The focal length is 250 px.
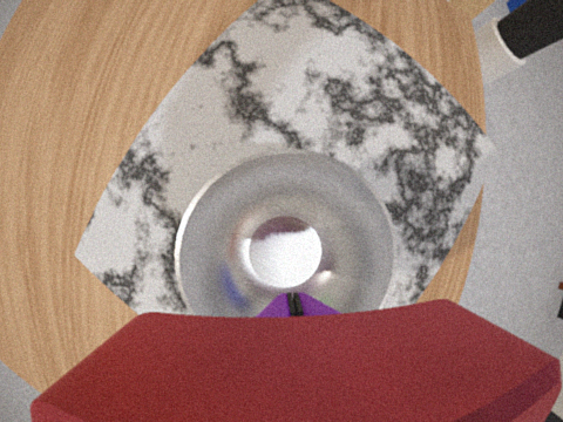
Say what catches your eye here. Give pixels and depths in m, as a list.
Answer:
- bowl [285,237]: 0.221 m

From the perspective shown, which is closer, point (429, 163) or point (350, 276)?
point (350, 276)

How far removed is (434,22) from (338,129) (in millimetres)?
233

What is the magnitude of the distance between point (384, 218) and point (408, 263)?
95mm

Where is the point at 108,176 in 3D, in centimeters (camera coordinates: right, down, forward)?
(-17.6, -3.6, 21.1)

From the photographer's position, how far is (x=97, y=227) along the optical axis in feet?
0.697

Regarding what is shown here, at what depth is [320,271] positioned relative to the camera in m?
0.223

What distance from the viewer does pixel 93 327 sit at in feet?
0.711

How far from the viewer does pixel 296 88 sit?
21.9 cm

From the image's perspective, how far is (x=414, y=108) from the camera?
22.7cm

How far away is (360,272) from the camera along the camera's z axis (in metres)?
0.204

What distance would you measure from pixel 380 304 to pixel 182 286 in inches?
5.88

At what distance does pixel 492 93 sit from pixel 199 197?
205.7 centimetres

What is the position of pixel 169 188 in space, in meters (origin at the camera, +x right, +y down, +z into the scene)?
(-0.104, -0.021, 0.216)

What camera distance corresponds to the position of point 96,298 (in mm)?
216

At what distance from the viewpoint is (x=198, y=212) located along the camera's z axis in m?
0.174
